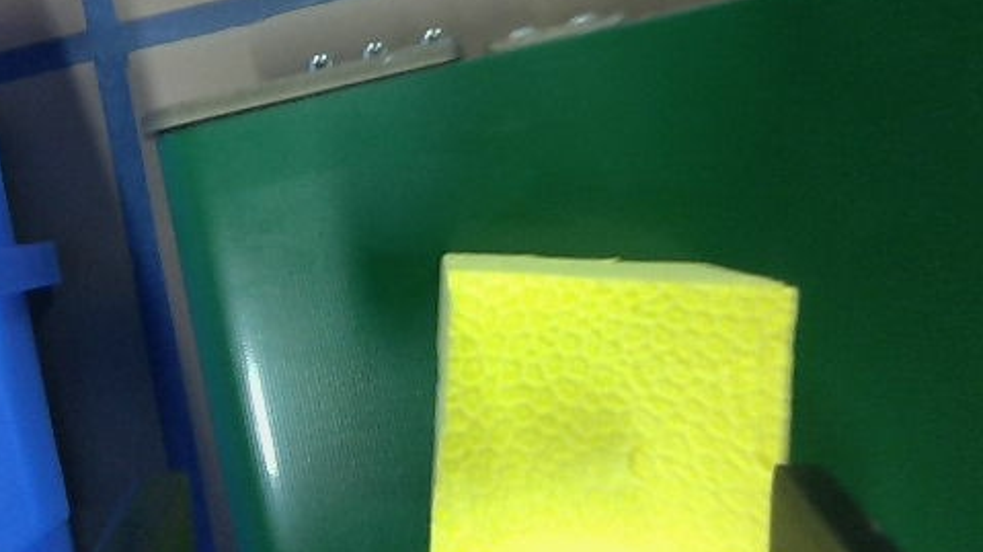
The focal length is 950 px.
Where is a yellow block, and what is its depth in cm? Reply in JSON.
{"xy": [614, 415], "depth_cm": 19.0}
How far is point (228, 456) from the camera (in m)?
0.239
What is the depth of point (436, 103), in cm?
23.3
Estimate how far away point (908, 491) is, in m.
0.220
